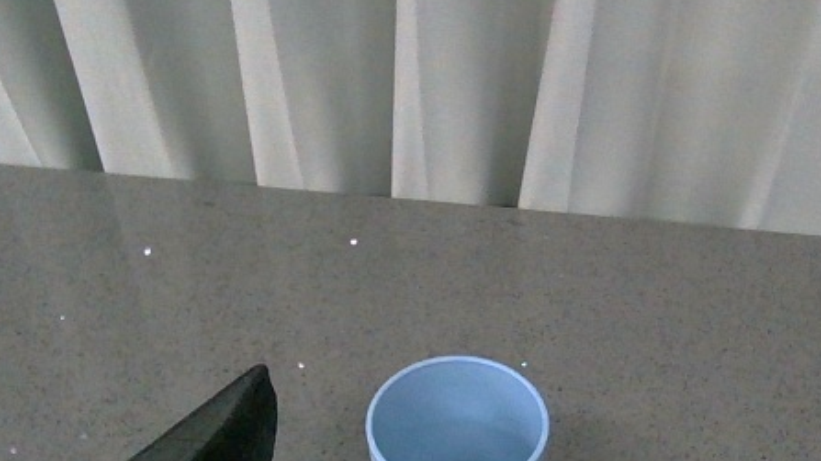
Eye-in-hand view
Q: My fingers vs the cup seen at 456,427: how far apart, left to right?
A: left: 3.3 cm
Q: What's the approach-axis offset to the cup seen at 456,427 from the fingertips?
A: 19.5 cm
